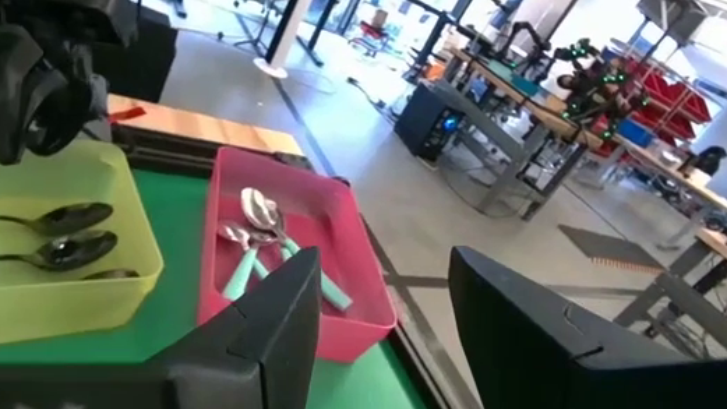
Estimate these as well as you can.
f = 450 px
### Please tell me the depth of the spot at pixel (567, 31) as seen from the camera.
The spot at pixel (567, 31) is at a depth of 383.7 cm.

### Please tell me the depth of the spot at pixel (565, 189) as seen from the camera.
The spot at pixel (565, 189) is at a depth of 492.4 cm.

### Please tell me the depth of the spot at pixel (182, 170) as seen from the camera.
The spot at pixel (182, 170) is at a depth of 57.4 cm.

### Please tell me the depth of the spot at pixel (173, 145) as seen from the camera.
The spot at pixel (173, 145) is at a depth of 59.0 cm.

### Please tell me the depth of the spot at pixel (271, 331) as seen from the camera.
The spot at pixel (271, 331) is at a depth of 6.6 cm.

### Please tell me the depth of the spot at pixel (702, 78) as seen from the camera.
The spot at pixel (702, 78) is at a depth of 440.5 cm.

